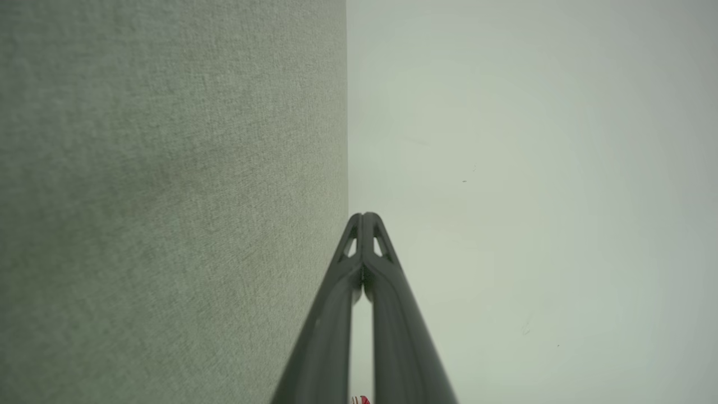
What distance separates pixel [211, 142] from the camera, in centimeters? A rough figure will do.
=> ~12 cm
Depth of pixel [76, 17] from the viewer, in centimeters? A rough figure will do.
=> ~7 cm
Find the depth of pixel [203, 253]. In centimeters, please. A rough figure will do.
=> ~13 cm
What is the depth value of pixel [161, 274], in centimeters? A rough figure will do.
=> ~11 cm
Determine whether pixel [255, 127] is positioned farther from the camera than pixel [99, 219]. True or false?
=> True
